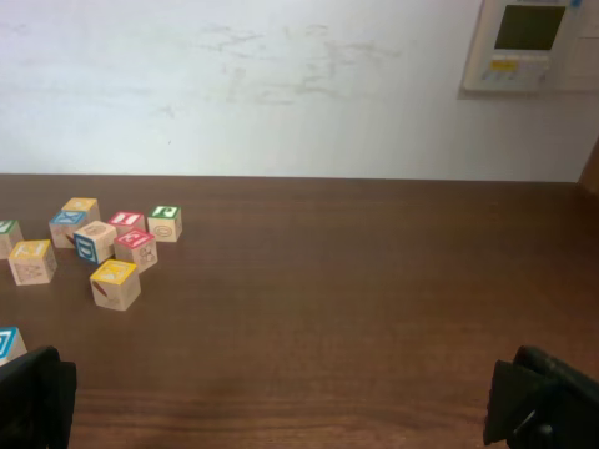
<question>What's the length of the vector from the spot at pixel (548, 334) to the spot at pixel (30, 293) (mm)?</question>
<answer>Straight line: 466 mm.</answer>
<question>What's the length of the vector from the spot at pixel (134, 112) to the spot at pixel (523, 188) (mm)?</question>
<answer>Straight line: 603 mm.</answer>
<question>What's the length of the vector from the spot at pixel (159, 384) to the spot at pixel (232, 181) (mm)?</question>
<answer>Straight line: 368 mm.</answer>
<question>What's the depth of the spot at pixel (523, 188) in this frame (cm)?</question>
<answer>I'd estimate 66.6 cm.</answer>
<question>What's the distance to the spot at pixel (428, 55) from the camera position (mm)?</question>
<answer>Its depth is about 576 mm.</answer>
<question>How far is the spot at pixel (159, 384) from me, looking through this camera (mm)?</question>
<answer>The camera is 283 mm from the spot at pixel (159, 384).</answer>
